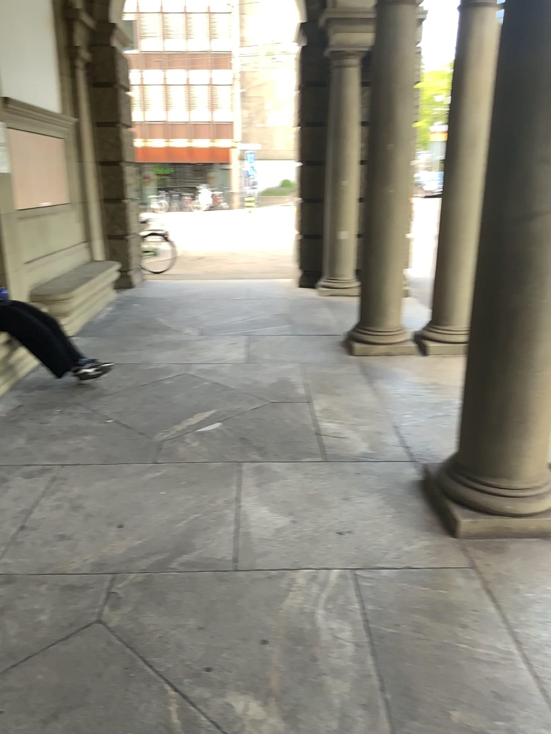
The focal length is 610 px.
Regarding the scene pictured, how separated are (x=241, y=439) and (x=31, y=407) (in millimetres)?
1604

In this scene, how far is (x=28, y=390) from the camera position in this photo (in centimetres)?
464

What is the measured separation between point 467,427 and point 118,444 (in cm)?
206

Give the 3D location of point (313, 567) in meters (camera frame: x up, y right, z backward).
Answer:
(-0.87, 0.16, -2.56)

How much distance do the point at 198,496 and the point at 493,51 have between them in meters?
2.39

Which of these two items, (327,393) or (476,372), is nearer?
(476,372)

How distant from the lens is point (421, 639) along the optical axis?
216 centimetres

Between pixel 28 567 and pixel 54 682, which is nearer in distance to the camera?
pixel 54 682

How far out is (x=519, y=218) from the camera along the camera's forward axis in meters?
2.49

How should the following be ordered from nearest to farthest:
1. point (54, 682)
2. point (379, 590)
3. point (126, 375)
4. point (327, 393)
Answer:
point (54, 682), point (379, 590), point (327, 393), point (126, 375)

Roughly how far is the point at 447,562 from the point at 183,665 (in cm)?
119

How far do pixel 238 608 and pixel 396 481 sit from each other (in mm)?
1292

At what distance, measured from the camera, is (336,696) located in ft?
6.30

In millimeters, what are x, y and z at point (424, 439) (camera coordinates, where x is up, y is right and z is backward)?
(-502, 946, -3854)

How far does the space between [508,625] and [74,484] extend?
2.17 metres

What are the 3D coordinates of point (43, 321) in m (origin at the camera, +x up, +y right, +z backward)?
(0.29, -1.75, -4.64)

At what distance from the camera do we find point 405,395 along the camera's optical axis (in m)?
4.60

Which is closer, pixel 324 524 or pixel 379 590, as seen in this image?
pixel 379 590

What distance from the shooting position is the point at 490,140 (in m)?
2.46

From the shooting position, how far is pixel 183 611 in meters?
2.29

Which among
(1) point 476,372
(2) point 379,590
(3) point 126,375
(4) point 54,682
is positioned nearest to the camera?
(4) point 54,682

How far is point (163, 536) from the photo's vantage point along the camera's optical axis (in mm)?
2773

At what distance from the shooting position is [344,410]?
14.0ft
